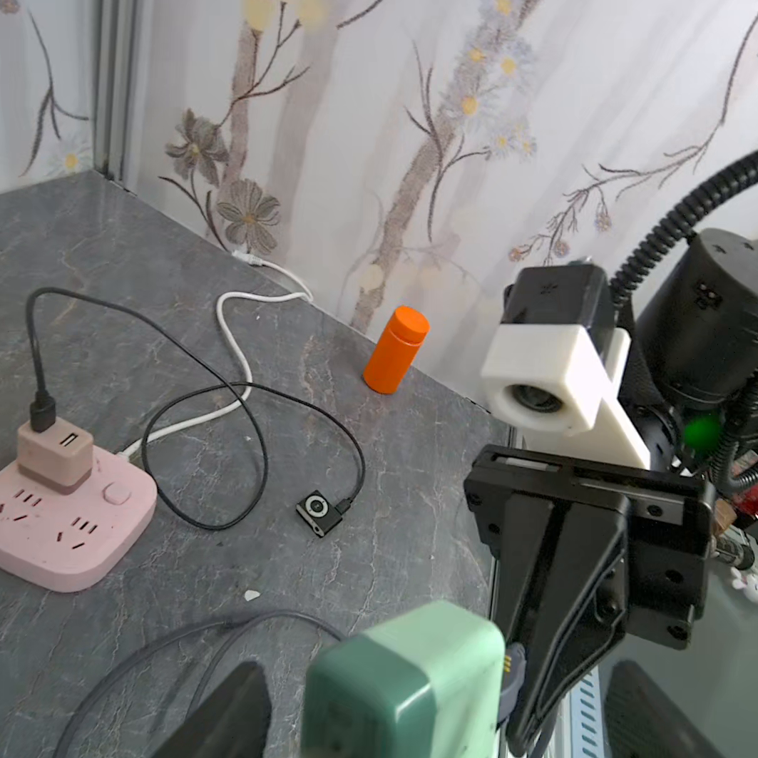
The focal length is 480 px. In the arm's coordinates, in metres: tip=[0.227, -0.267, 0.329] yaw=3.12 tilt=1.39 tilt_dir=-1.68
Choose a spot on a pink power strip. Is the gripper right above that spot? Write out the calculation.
Pink power strip: at (56, 518)
Going straight down, the gripper lands at: (430, 687)
Gap right in the picture ≈ -0.169 m
Gap up in the picture ≈ 0.187 m
Picture right, in the arm's axes = (cos(yaw), sin(yaw)) = (cos(3.12), sin(3.12)) = (-1.000, 0.022)
Picture up, in the arm's axes = (-sin(yaw), cos(yaw)) = (-0.022, -1.000)
Move = gap right · picture right + gap up · picture up = -0.169 · (-1.000, 0.022) + 0.187 · (-0.022, -1.000) = (0.165, -0.191) m
Target = tip + move = (0.227, -0.267) + (0.165, -0.191) = (0.392, -0.458) m
Distance to move = √(0.165² + (-0.191)²) = 0.252 m
Lined up (within 0.02 m)? 0.252 ≥ 0.02, so no
